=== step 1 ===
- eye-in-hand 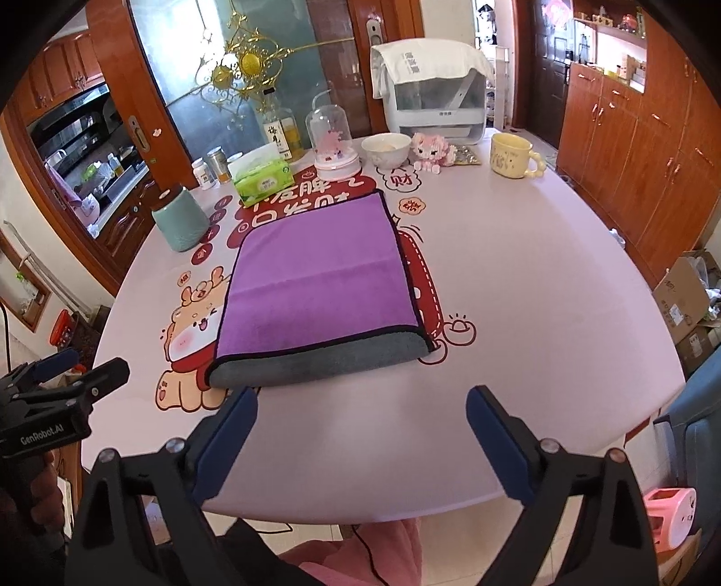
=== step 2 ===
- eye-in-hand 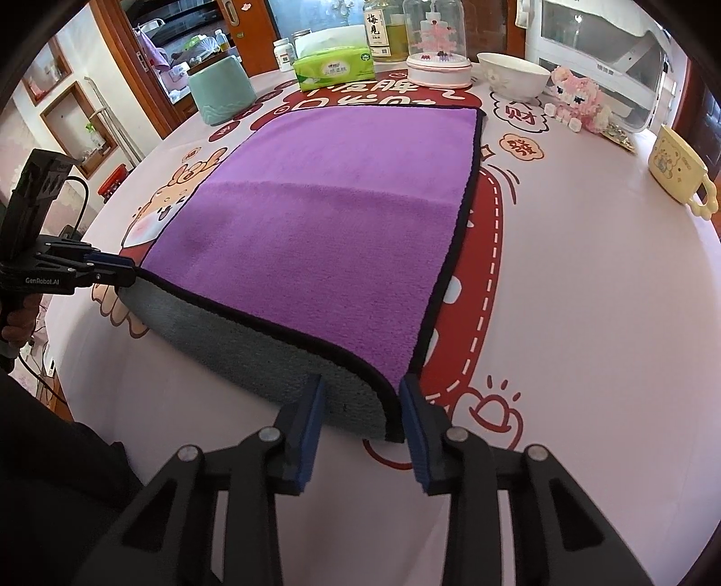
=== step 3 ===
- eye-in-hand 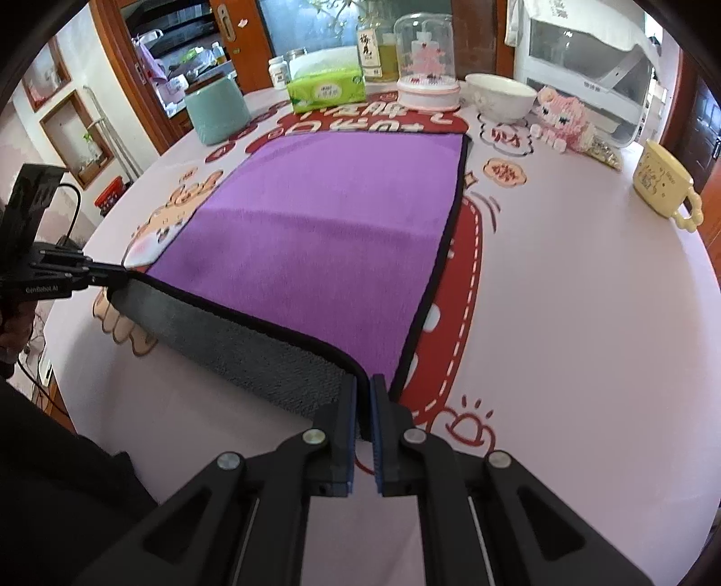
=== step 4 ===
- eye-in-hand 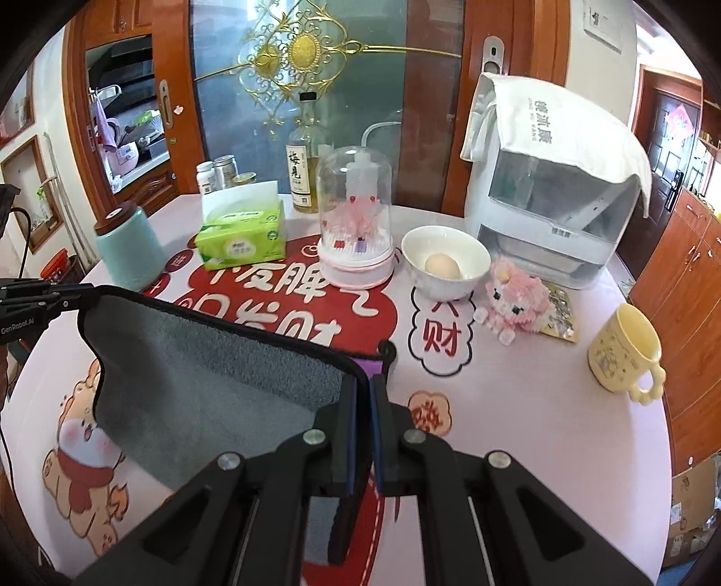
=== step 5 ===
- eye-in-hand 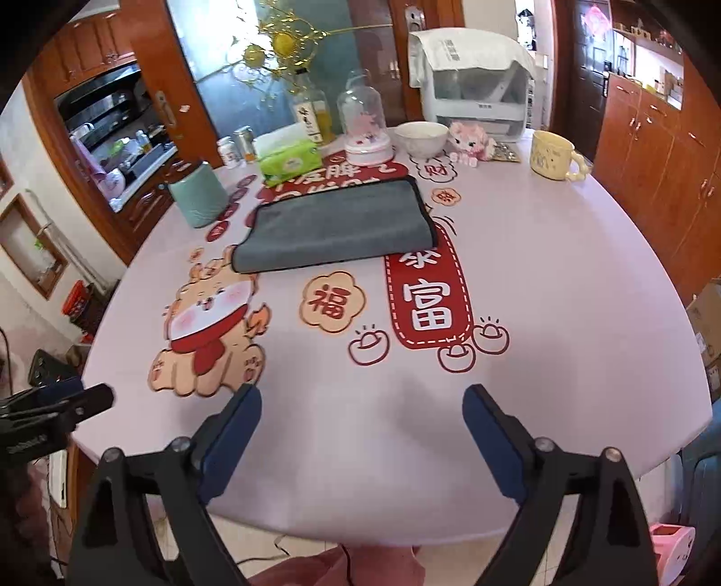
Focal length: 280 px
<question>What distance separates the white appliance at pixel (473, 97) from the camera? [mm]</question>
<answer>Around 454mm.</answer>
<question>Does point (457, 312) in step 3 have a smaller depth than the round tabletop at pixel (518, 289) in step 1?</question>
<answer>Yes.</answer>
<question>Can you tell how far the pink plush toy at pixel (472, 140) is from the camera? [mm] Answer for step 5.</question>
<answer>Around 436mm.</answer>
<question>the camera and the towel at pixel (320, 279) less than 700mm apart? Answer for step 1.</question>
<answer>Yes.</answer>
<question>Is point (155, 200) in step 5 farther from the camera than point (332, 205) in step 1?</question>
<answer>Yes.</answer>
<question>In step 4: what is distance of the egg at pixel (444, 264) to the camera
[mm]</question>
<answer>Around 321mm.</answer>
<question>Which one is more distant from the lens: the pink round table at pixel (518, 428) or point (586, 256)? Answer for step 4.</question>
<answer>Point (586, 256).</answer>
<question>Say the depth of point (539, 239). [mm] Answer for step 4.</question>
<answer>Around 316mm.</answer>
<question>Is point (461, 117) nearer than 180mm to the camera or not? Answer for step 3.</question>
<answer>No.</answer>
